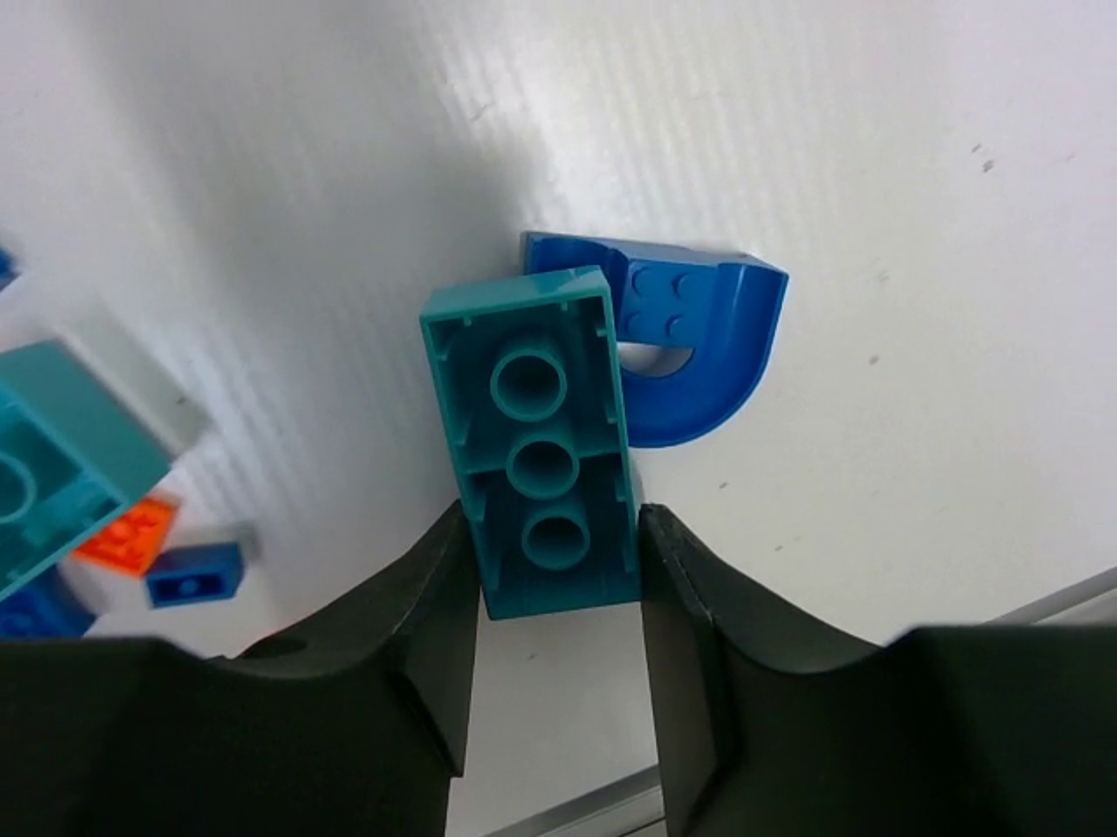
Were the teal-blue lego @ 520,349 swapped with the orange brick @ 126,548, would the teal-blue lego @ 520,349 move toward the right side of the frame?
no
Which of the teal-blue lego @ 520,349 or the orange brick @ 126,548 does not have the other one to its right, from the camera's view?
the teal-blue lego
